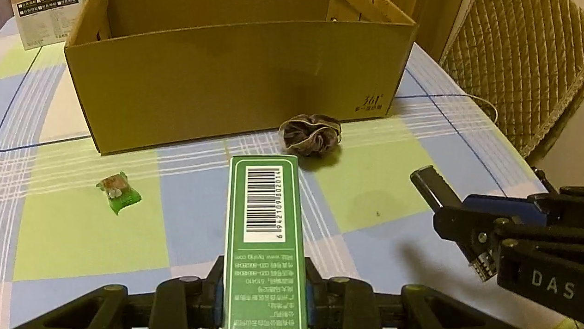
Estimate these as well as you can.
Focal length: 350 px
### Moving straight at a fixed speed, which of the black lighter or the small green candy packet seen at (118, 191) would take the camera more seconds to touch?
The small green candy packet

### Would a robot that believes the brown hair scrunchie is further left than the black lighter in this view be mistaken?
No

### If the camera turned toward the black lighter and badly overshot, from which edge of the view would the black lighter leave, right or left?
Left

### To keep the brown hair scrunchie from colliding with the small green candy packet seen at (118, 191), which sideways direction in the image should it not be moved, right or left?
Left

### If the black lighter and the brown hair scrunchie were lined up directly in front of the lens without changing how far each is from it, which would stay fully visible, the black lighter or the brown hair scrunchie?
The black lighter

